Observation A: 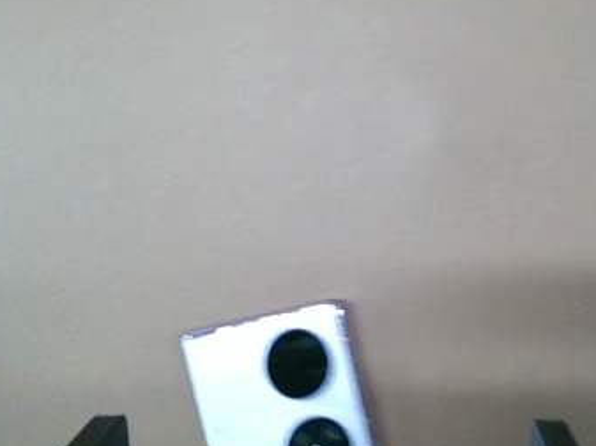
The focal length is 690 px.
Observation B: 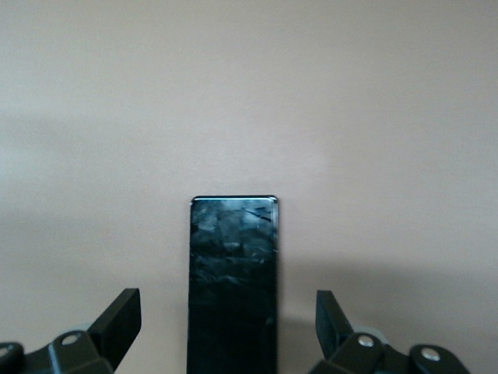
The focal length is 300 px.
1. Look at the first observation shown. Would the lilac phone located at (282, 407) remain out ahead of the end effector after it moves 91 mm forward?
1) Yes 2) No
1
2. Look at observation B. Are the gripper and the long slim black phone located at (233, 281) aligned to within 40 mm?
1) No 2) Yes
2
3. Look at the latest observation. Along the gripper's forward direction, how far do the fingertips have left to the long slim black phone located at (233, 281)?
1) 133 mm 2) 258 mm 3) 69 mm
3
